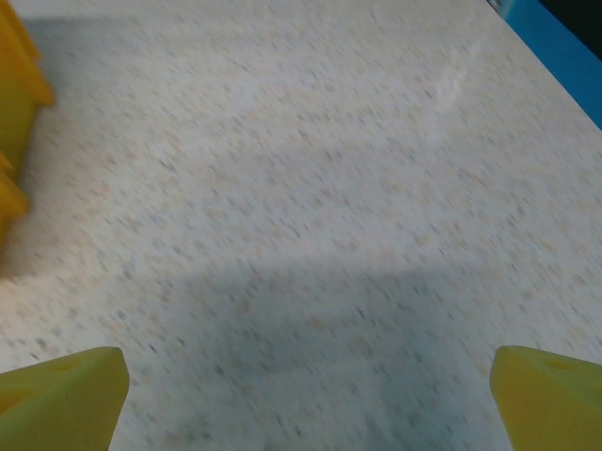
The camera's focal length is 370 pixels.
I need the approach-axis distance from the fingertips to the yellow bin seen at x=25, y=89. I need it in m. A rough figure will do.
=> 0.16m in the pointing direction.
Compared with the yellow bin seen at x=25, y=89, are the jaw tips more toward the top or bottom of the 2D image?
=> The jaw tips are nearer the bottom of the 2D image than the yellow bin seen at x=25, y=89.
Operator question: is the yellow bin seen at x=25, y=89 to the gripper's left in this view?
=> yes
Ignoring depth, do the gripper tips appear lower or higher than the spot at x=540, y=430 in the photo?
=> In the photo, the gripper tips appear higher than the spot at x=540, y=430.
